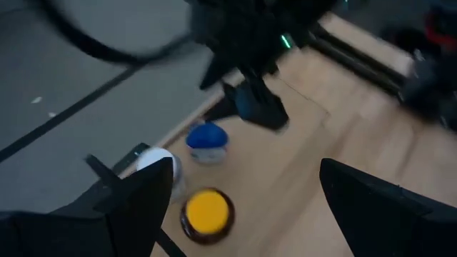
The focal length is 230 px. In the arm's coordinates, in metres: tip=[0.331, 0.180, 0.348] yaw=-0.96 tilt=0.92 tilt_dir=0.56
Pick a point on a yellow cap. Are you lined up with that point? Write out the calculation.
Yellow cap: pixel (207, 209)
Where the gripper would land if it went straight down: (228, 238)
Error right in the image ≈ -0.027 m
Error up in the image ≈ 0.025 m
Image right, in the arm's axes = (cos(yaw), sin(yaw)) = (cos(-0.96), sin(-0.96)) = (0.574, -0.819)
Image up, in the arm's axes = (-sin(yaw), cos(yaw)) = (0.819, 0.574)
Move = error right * image right + error up * image up = -0.027 * (0.574, -0.819) + 0.025 * (0.819, 0.574) = (0.005, 0.036) m
New position = tip + move = (0.331, 0.180) + (0.005, 0.036) = (0.336, 0.216) m
Distance to move = sqrt(0.005^2 + 0.036^2) = 0.036 m
Lined up (within 0.02 m)? 0.036 >= 0.02, so no
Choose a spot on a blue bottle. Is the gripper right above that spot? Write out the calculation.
Blue bottle: pixel (207, 140)
Where the gripper would land if it went straight down: (228, 238)
Error right in the image ≈ -0.034 m
Error up in the image ≈ 0.141 m
Image right, in the arm's axes = (cos(yaw), sin(yaw)) = (cos(-0.96), sin(-0.96)) = (0.574, -0.819)
Image up, in the arm's axes = (-sin(yaw), cos(yaw)) = (0.819, 0.574)
Move = error right * image right + error up * image up = -0.034 * (0.574, -0.819) + 0.141 * (0.819, 0.574) = (0.096, 0.109) m
New position = tip + move = (0.331, 0.180) + (0.096, 0.109) = (0.427, 0.289) m
Distance to move = sqrt(0.096^2 + 0.109^2) = 0.145 m
Lined up (within 0.02 m)? 0.145 >= 0.02, so no
